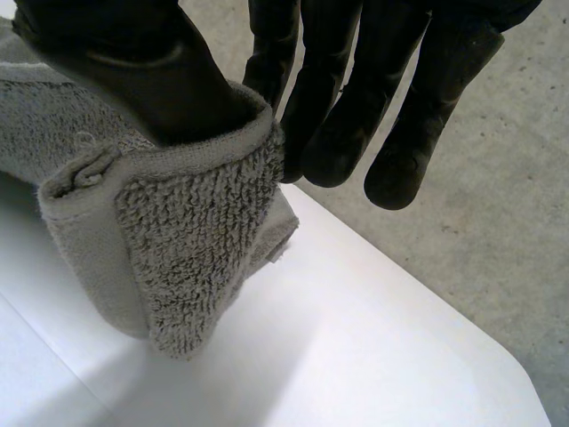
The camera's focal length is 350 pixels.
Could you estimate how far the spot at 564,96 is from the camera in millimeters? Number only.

515

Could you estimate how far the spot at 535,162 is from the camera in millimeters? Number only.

542

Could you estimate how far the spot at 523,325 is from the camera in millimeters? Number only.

588

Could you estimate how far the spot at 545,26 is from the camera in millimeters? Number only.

510

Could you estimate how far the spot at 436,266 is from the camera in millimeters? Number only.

625

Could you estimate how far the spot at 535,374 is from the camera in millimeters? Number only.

593

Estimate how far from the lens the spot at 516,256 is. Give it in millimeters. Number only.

575

